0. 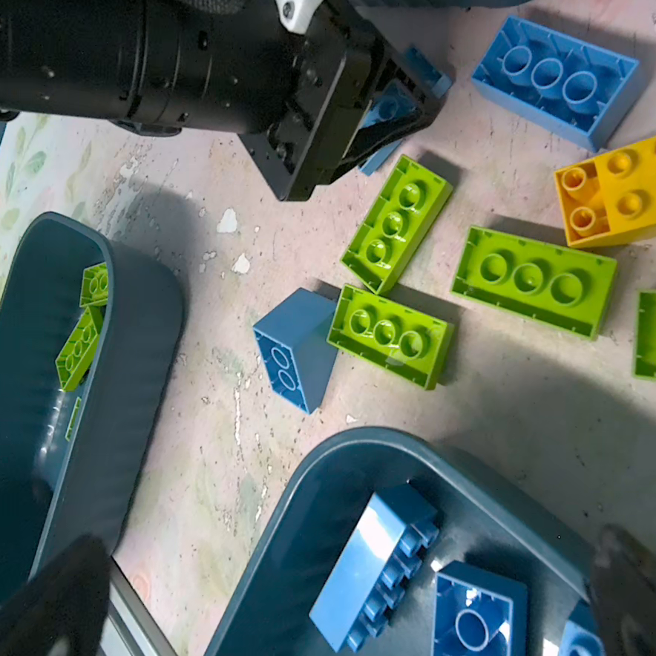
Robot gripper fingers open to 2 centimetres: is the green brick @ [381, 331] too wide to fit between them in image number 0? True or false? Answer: True.
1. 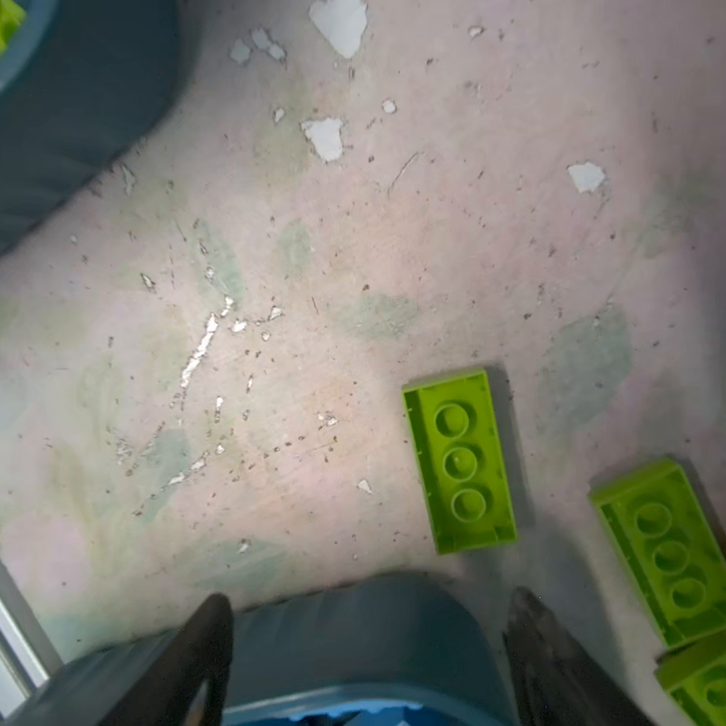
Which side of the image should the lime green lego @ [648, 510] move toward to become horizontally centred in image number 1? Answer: Left.
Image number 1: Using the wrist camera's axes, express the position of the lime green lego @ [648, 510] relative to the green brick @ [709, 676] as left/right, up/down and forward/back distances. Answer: 3 centimetres left, 6 centimetres up, 1 centimetre back.
